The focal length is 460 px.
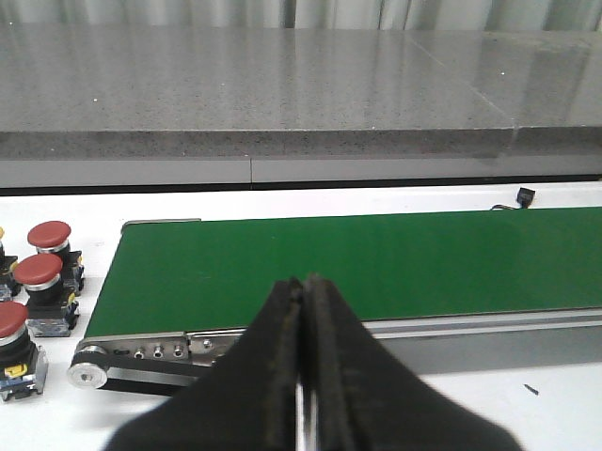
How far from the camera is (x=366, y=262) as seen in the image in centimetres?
42.9

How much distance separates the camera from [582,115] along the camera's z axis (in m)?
0.703

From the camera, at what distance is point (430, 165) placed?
68.4 cm

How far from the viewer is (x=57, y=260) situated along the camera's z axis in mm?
415

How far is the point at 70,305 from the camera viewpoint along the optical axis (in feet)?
1.412

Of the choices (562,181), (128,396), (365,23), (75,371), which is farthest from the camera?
(365,23)

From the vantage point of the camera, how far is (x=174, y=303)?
380 mm

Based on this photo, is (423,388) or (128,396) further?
(128,396)

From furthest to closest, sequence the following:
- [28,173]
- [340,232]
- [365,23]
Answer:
[365,23], [28,173], [340,232]

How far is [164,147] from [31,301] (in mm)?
265

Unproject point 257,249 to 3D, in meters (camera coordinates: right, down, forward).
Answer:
(-0.043, 0.043, 0.443)

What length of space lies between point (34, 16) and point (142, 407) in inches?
41.96

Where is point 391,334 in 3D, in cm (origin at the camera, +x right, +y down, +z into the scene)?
(7.3, 10.6, 37.7)

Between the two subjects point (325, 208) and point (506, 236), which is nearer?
point (506, 236)

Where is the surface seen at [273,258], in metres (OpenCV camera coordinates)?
(-0.027, 0.051, 0.433)

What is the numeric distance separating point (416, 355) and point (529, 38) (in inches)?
40.59

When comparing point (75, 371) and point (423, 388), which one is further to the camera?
point (75, 371)

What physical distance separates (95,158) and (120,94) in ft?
0.454

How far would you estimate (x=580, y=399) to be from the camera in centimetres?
39.1

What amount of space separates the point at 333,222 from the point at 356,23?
848 mm

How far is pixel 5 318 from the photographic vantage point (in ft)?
1.155

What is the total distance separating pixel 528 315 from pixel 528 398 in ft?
0.240

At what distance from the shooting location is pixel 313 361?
9.5 cm
